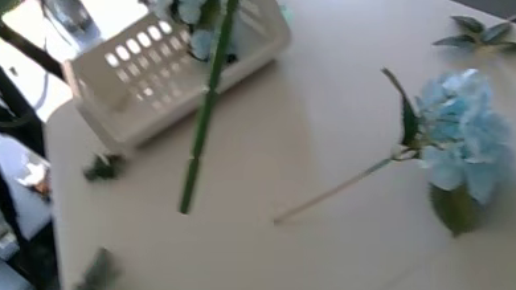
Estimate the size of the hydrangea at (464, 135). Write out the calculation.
Real size ~ 13.0 cm
Edge pixels: (457, 75), (471, 196)
Size in pixels = sqrt((471 - 457)**2 + (196 - 75)**2) = 122 px
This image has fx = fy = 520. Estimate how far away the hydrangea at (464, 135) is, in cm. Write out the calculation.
Depth = focal length * real size / size in pixels = 520 * 13.0 / 122 = 55.4 cm
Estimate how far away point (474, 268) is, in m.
0.490
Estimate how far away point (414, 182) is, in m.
0.593
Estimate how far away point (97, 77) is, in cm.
102.0
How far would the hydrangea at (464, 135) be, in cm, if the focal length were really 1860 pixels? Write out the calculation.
Depth = focal length * real size / size in pixels = 1860 * 13.0 / 122 = 198.2 cm
